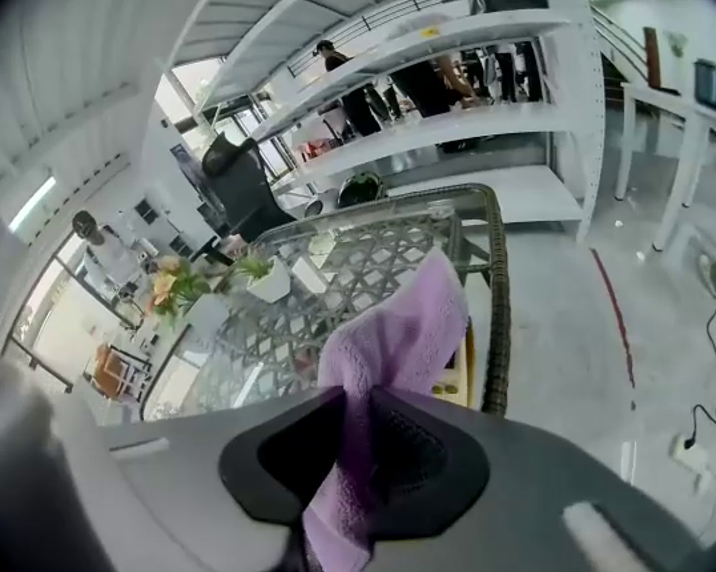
Taking the cloth near x=393, y=343 as the closer one, how much farther is point x=254, y=232? Use a full sentence.
The range offset of point x=254, y=232 beyond the cloth near x=393, y=343 is 41.0 inches.
What is the depth value of point x=213, y=319? Tell me briefly.
Measured from the camera, point x=213, y=319 is 12.7 inches away.
Is point x=478, y=150 more in the foreground than point x=312, y=119? Return a boolean.
True
